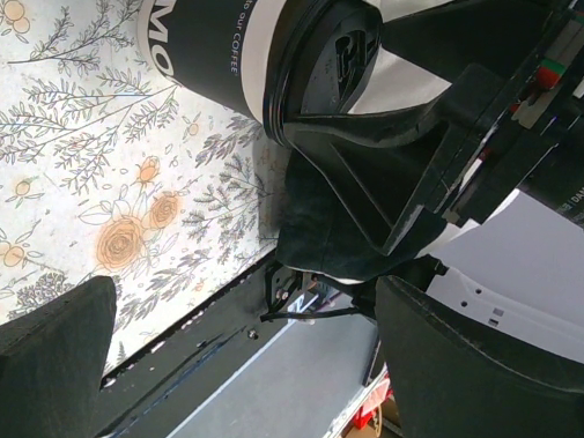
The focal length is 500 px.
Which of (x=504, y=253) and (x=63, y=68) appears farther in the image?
(x=504, y=253)

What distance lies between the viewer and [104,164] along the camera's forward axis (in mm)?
309

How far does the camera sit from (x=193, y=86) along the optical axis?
28.6cm

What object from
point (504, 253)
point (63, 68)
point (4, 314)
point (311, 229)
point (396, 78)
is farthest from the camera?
point (504, 253)

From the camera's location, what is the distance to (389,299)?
0.447ft

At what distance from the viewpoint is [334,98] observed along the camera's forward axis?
27.1cm

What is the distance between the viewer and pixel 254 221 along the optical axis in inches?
18.71

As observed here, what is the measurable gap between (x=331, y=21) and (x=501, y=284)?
27.56 inches

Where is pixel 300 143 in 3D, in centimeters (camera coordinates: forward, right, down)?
(24.5, 0.3, -3.7)

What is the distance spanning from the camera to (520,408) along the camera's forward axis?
0.233 ft

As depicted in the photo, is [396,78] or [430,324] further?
[396,78]

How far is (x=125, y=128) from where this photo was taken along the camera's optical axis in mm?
313

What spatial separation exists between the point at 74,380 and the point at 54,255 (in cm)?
21.8

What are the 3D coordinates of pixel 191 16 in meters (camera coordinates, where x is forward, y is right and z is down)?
(0.260, -0.054, -0.108)

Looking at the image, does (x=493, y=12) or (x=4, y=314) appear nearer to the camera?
(x=493, y=12)

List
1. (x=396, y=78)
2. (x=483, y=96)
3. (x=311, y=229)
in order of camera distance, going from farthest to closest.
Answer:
(x=311, y=229) > (x=396, y=78) > (x=483, y=96)

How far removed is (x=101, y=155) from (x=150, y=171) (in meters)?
0.045

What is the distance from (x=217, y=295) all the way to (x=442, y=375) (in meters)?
0.388

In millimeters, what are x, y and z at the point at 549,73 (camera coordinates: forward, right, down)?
(153, 76, -43)

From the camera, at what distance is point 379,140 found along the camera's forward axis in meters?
0.186

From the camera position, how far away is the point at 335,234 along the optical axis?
1.472 ft

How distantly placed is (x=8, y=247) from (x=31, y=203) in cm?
2.8
